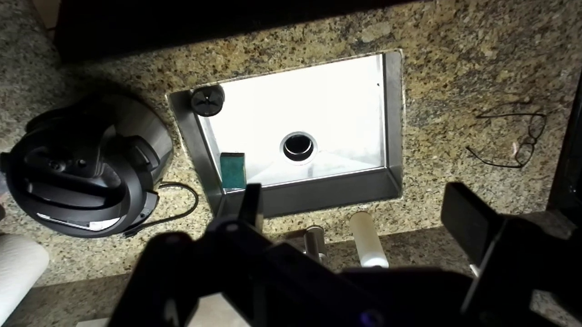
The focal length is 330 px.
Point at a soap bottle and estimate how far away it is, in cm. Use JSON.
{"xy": [368, 238], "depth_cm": 86.3}
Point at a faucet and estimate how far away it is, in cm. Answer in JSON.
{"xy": [315, 240], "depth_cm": 68.4}
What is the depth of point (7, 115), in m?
0.747
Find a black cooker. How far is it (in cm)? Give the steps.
Pixel: (82, 181)
Endpoints: (67, 106), (115, 234)
Size in pixels = √((115 - 67)² + (234 - 106)²) = 137 px
Real size ≈ 24.3 cm
Depth = focal length × real size / size in pixels = 330 × 24.3 / 137 = 58.5 cm
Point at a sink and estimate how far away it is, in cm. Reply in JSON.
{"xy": [396, 127], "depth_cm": 87.5}
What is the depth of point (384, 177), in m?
1.022
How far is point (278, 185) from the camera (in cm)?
107.9
